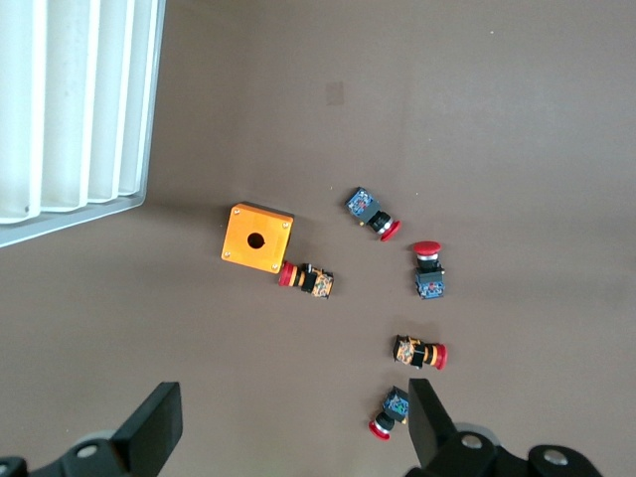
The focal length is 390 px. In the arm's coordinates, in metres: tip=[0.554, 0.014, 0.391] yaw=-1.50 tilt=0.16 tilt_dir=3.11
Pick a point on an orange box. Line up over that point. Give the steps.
Orange box: pixel (259, 231)
Going straight down, the gripper lands at: (318, 218)
Gap right in the image ≈ -0.073 m
Gap up in the image ≈ -0.004 m
Image right, in the arm's axes = (cos(yaw), sin(yaw)) = (cos(-1.50), sin(-1.50)) = (0.071, -0.997)
Image up, in the arm's axes = (-sin(yaw), cos(yaw)) = (0.997, 0.071)
Move = gap right * image right + gap up * image up = -0.073 * (0.071, -0.997) + (-0.004) * (0.997, 0.071) = (-0.009, 0.072) m
New position = tip + move = (0.554, 0.014) + (-0.009, 0.072) = (0.545, 0.086) m
Distance to move = sqrt((-0.009)^2 + 0.072^2) = 0.073 m
Lined up already (within 0.02 m)? 0.073 >= 0.02, so no
